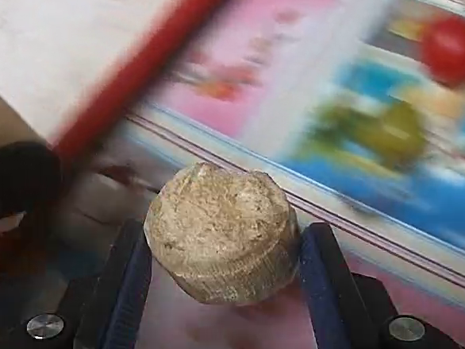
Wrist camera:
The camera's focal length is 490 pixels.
Looking at the picture, what's the actual width of the round tan cake? No need to be exact.

Roughly 0.04 m

Compute the depth of the round tan cake in camera coordinates. No need to be exact.

Roughly 0.12 m

